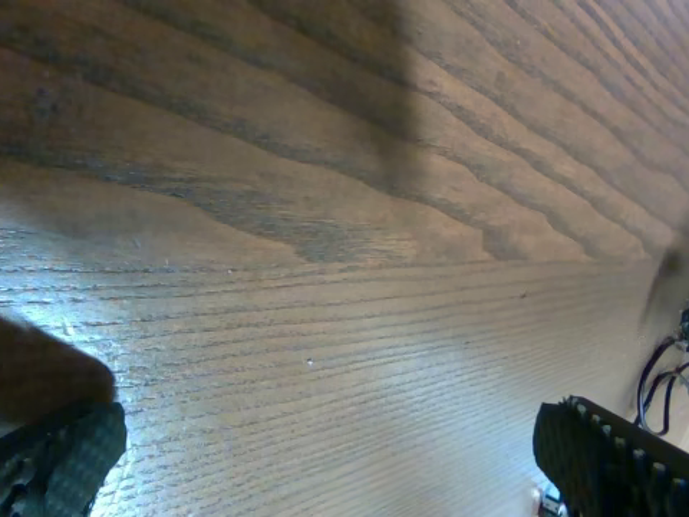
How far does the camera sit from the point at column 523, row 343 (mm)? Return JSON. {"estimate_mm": 224}
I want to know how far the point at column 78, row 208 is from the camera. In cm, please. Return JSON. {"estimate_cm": 7.8}
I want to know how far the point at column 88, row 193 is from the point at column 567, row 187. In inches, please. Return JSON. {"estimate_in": 7.1}
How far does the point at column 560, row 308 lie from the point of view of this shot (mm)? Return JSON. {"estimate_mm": 239}
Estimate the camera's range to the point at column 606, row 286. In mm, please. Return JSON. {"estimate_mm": 273}
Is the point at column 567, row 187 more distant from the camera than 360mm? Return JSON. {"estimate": false}
